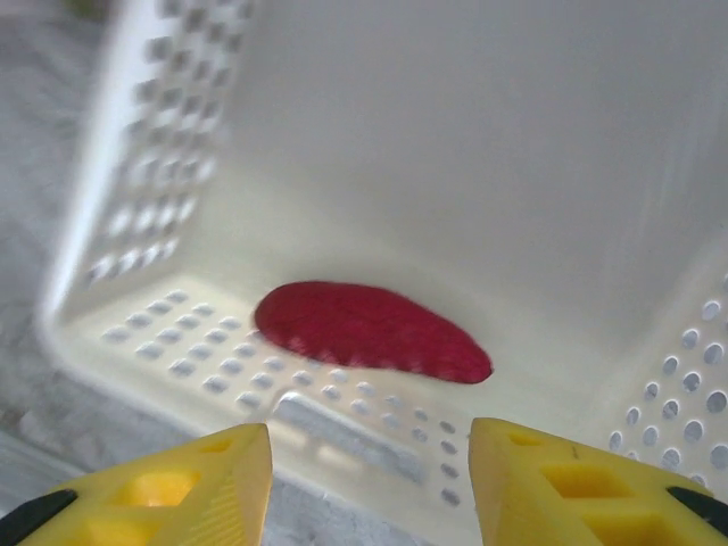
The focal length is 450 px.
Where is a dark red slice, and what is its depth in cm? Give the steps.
Pixel: (334, 323)
Edge pixels: (254, 311), (474, 343)
Span in pixels = sqrt((474 - 254)**2 + (343 - 311)**2) = 222 px
Physical span ~ 10.6 cm
Distance from the camera = focal length * physical span / span in pixels = 450 * 10.6 / 222 = 21.5 cm
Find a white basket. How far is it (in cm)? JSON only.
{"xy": [509, 164], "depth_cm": 20.6}
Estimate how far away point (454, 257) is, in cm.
22.0
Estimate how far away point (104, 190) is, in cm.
15.7
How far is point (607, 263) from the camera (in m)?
0.212
